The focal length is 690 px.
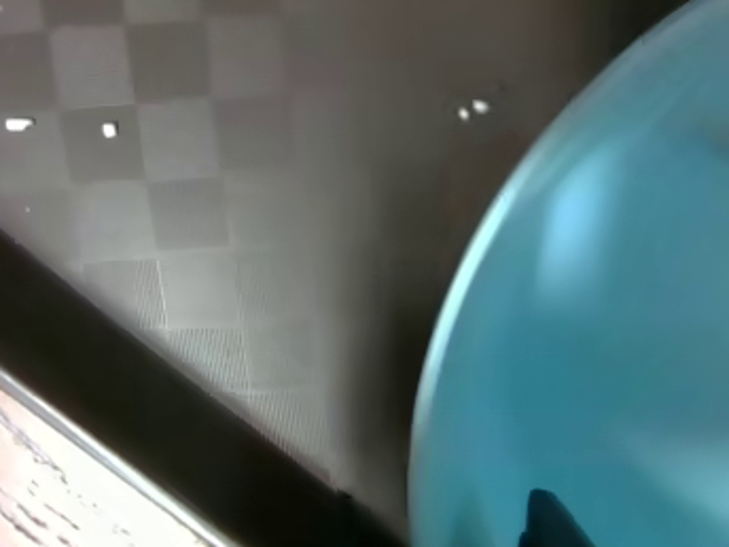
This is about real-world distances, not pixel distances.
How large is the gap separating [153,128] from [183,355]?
0.122ft

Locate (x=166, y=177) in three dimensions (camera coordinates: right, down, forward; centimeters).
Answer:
(-3.1, -1.5, 11.5)

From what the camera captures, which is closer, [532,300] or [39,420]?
[532,300]

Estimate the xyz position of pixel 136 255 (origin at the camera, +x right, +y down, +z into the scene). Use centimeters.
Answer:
(-3.7, -0.3, 11.6)

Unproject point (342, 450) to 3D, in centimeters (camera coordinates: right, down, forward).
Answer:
(-0.4, 3.1, 11.9)

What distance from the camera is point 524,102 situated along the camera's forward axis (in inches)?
4.36

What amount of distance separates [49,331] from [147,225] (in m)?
0.024

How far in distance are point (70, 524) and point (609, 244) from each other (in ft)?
0.340

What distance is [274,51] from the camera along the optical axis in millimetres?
111

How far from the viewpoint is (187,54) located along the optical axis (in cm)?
11.2

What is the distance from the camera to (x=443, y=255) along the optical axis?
11.4 cm

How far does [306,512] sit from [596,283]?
6.3 centimetres

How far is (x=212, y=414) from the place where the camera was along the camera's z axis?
11.9 cm

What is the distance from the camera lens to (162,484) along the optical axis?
115mm

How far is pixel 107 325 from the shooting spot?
118mm

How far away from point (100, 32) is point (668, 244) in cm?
9.3

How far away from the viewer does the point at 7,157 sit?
0.115 m

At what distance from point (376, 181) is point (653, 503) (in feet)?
0.225

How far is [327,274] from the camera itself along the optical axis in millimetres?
116
